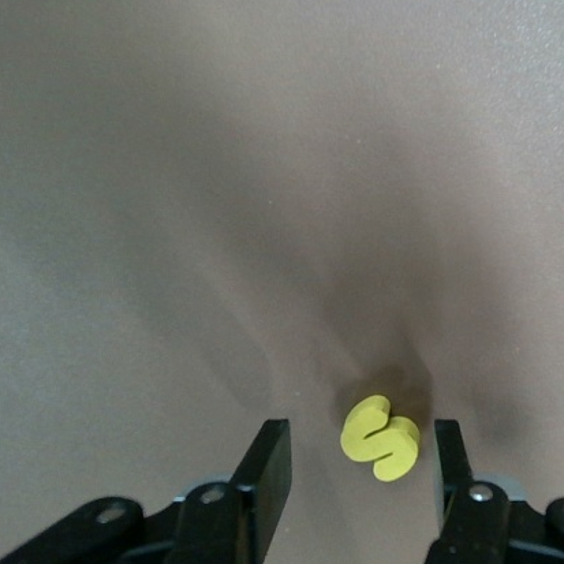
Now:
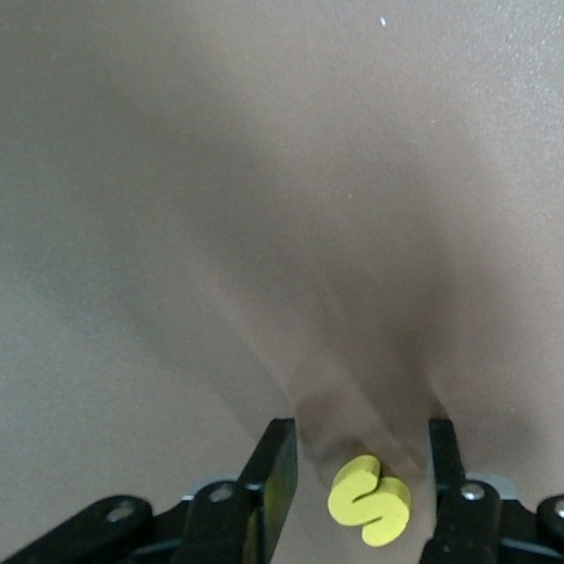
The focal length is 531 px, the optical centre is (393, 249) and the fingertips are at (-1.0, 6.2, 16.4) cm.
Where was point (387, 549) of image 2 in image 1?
[397, 484]
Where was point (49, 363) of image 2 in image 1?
[48, 333]
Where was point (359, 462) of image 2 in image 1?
[370, 401]
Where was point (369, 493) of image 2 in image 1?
[379, 430]
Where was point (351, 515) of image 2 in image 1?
[363, 451]
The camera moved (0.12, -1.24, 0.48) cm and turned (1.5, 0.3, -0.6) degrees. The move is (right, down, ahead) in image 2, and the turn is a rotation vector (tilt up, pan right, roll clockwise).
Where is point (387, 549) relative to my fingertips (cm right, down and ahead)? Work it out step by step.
In image 1: (397, 484)
Lens distortion: small
Corrected for the turn = (397, 484) rotated by (-1.5, -0.3, 0.6) degrees = (392, 501)
Disparity in y = 501 - 549 = -48 px
Pixels from centre = 501 - 249 = 252 px
Depth = (focal length · move down - pixels from centre · move ahead) / disparity = (531 · (-1.24) - 252 · 0.48) / (-48) = (-658.44 - 120.96) / (-48) = -779.4 / (-48) = 16.2 cm
Right of the camera = (x - centre x) · depth / focal length = (387 - 393) · 16.2 / 531 = -0.2 cm
Down from the camera = (y - centre y) · depth / focal length = (549 - 249) · 16.2 / 531 = 9.2 cm
Offset = (right, down, depth) - fingertips = (-0.2, 9.2, 16.2) - (-1.0, 6.2, 16.4) = (0.8, 3.0, -0.2) cm
Between the fingers? no
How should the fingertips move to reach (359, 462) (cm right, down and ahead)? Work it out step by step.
In image 1: (370, 401)
Lens distortion: small
Corrected for the turn = (370, 401) rotated by (-1.5, -0.3, 0.6) degrees = (365, 416)
Disparity in y = 416 - 462 = -46 px
Pixels from centre = 416 - 249 = 167 px
Depth = (focal length · move down - pixels from centre · move ahead) / disparity = (531 · (-1.24) - 167 · 0.48) / (-46) = (-658.44 - 80.16) / (-46) = -738.6 / (-46) = 16.1 cm
Right of the camera = (x - centre x) · depth / focal length = (359 - 393) · 16.1 / 531 = -1.0 cm
Down from the camera = (y - centre y) · depth / focal length = (462 - 249) · 16.1 / 531 = 6.5 cm
Offset = (right, down, depth) - fingertips = (-1.0, 6.5, 16.1) - (-1.0, 6.2, 16.4) = (0.0, 0.3, -0.3) cm
Between the fingers? yes
